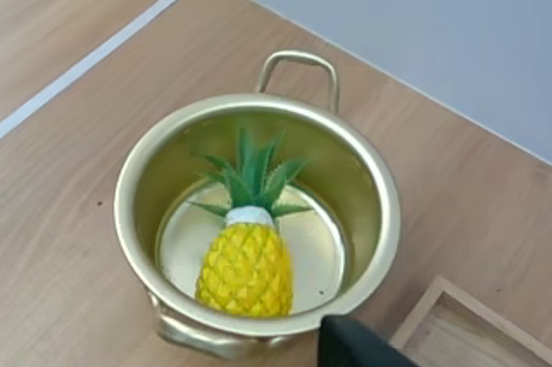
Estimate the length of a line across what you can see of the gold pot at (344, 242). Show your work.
Actual size ≈ 16.2 cm
Opposite edges: (139, 275), (373, 149)
Size in the image = √((373 - 139)² + (275 - 149)²) = 266 px
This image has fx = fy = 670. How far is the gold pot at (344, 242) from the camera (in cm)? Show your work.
Depth = focal length · actual size / size in the image = 670 · 16.2 / 266 = 40.8 cm
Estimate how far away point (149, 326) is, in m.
0.420
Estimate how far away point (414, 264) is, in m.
0.445
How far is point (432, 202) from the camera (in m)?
0.474
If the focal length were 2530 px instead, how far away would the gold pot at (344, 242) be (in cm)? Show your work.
Depth = focal length · actual size / size in the image = 2530 · 16.2 / 266 = 154.1 cm
